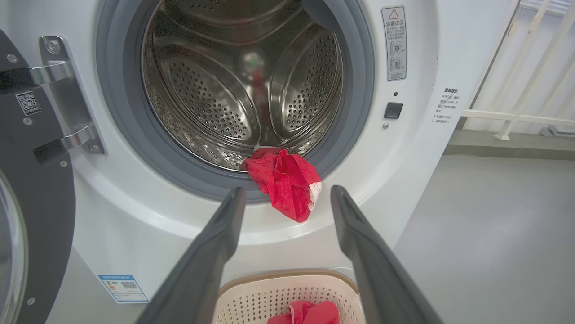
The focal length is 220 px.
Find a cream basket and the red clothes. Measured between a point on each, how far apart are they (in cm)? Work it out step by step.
Cream basket: at (270, 291), depth ≈ 42.9 cm
Red clothes: at (285, 179), depth ≈ 32.6 cm
Gap across the image ≈ 23.4 cm
Depth gap = 42.9 - 32.6 = 10.3 cm
Straight-line distance = sqrt(gap across the image^2 + depth gap^2) = sqrt(23.4^2 + 10.3^2) = 25.6 cm
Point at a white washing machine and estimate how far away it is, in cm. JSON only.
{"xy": [417, 148], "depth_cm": 30.5}
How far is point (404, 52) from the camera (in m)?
0.252
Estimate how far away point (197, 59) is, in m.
0.538
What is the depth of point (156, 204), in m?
0.332
